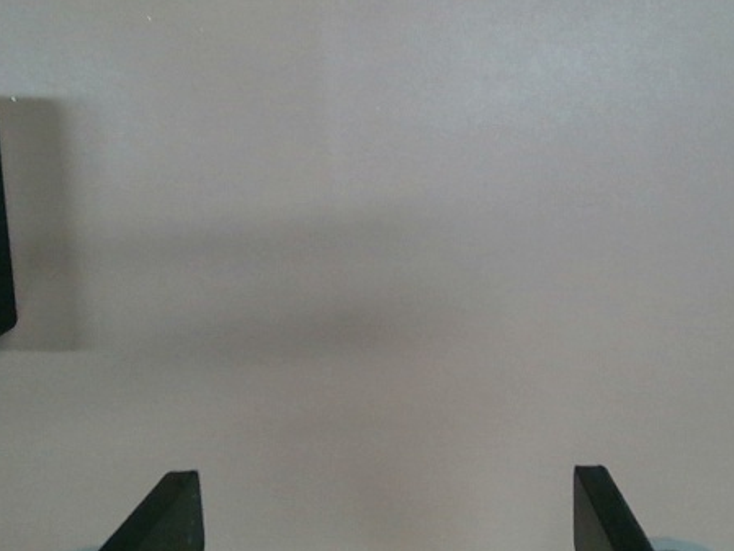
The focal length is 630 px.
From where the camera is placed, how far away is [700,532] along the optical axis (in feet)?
2.13

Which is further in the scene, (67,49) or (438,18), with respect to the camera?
(67,49)

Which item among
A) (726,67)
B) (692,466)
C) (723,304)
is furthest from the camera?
(692,466)

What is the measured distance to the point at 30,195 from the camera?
2.146ft

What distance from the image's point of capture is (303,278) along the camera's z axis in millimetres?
639

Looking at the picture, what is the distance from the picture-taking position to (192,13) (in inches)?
23.43

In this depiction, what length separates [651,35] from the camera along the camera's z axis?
54.7 cm

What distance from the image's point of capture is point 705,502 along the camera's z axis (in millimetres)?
640

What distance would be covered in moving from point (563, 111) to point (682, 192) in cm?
13.9

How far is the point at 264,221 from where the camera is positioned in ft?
2.07

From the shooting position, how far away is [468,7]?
1.846ft

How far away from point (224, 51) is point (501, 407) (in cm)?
44.1

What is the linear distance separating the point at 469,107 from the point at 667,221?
0.723 ft

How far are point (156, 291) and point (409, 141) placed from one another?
11.68 inches

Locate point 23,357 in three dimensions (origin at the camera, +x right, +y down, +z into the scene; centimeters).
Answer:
(-35.4, 8.4, 69.5)

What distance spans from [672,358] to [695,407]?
0.06m

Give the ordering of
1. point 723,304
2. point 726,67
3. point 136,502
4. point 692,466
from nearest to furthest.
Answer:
point 726,67 < point 723,304 < point 692,466 < point 136,502

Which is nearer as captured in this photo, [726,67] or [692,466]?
[726,67]

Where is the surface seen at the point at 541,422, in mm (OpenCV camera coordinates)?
(180, 151, 642)

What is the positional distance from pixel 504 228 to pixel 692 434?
0.29 metres

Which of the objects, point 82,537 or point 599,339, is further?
point 82,537

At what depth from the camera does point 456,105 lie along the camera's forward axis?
583 millimetres

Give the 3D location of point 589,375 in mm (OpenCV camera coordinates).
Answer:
(225, 101, 625)
